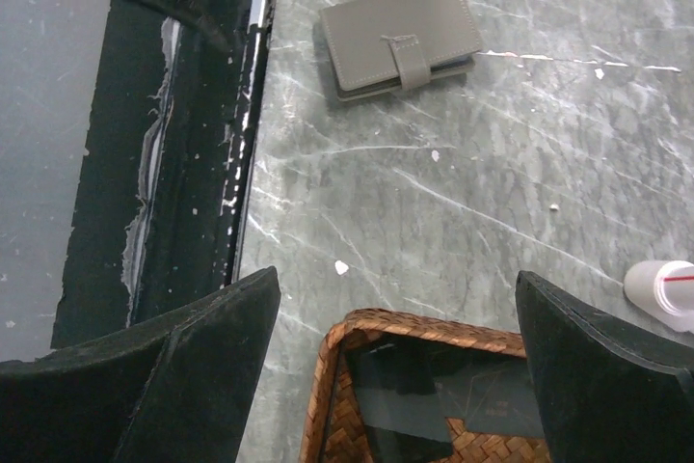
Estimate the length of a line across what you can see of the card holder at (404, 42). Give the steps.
Actual size ≈ 10.6 cm
Opposite edges: (330, 53), (476, 27)
Size in pixels = √((476 - 330)² + (53 - 27)²) = 148 px
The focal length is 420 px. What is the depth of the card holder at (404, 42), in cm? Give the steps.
Depth = focal length · actual size / size in pixels = 420 · 10.6 / 148 = 30.1 cm
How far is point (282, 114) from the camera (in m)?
0.314
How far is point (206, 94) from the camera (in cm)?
31.4
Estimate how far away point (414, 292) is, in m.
0.297
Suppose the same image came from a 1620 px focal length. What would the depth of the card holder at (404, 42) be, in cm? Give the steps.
Depth = focal length · actual size / size in pixels = 1620 · 10.6 / 148 = 116.0 cm
